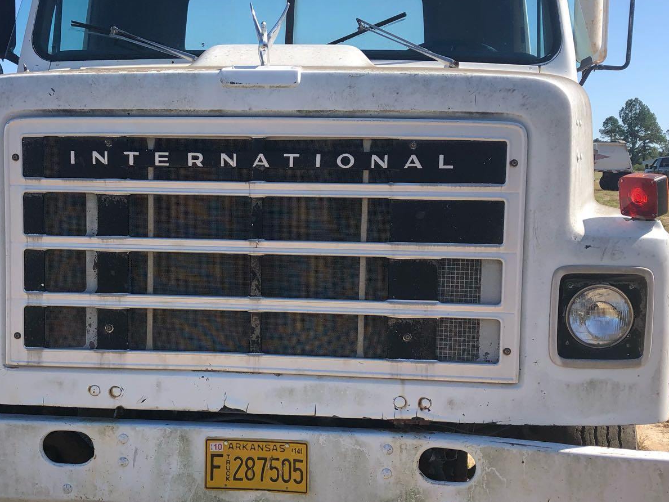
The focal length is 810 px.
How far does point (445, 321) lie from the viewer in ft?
9.21

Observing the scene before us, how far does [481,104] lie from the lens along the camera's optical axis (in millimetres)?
2716

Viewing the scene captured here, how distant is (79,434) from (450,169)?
5.16 feet

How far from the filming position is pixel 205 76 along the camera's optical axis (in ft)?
8.88

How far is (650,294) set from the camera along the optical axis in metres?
2.70

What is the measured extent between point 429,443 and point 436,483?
0.14 meters

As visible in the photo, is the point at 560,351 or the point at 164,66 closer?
the point at 560,351

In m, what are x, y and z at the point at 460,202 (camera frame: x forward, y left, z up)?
(2.75, -0.41, 0.16)

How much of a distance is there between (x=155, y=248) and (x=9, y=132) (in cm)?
65

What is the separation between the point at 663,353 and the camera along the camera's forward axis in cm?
272

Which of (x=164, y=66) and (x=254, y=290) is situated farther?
(x=164, y=66)

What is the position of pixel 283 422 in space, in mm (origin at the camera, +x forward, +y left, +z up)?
(2880, 184, -610)

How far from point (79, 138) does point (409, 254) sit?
47.0 inches

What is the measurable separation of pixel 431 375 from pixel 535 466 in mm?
429

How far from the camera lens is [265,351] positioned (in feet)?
9.15

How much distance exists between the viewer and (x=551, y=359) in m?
2.73

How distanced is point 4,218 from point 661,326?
221 cm

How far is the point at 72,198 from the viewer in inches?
108

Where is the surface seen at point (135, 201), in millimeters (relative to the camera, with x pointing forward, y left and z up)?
(2774, 694, 174)

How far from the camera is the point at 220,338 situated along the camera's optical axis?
2.81 meters
